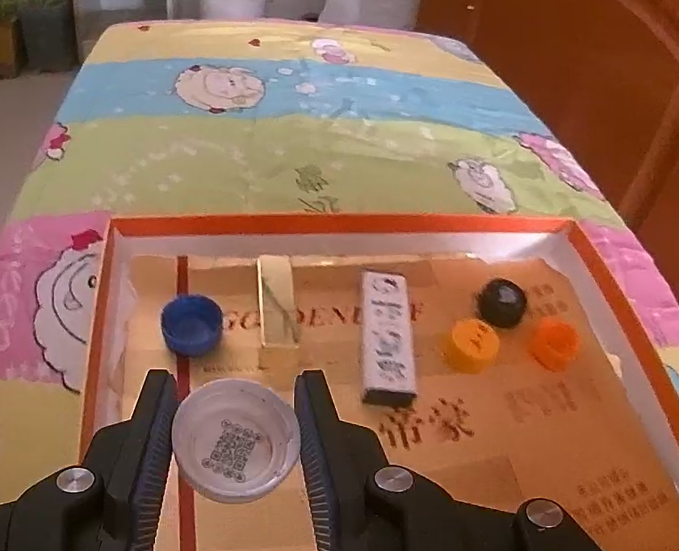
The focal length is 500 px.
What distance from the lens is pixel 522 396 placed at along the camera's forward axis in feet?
0.817

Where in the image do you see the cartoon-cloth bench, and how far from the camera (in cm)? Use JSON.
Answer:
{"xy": [329, 123], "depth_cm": 40.9}

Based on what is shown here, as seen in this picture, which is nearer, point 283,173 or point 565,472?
point 565,472

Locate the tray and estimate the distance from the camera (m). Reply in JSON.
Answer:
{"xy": [643, 340], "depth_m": 0.259}

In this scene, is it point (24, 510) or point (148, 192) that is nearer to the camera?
point (24, 510)

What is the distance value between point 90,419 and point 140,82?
0.359 metres

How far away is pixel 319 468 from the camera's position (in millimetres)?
88

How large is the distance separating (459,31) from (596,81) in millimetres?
347

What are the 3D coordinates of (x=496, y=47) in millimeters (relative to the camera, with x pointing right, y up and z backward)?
(310, 412, -827)

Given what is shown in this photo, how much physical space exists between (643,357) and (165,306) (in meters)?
0.274

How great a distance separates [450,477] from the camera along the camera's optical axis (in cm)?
20.9

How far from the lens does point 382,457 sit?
3.61 inches

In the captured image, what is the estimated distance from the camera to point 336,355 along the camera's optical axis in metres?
0.246

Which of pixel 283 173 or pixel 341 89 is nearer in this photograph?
pixel 283 173

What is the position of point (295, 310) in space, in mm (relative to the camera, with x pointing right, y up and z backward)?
(-21, -17, -238)

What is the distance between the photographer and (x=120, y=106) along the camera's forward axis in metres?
0.386

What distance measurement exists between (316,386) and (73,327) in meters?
0.173

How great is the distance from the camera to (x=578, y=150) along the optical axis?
733mm

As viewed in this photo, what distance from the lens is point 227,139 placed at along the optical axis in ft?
1.209

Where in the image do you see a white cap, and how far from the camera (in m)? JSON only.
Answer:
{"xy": [236, 442], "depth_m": 0.114}
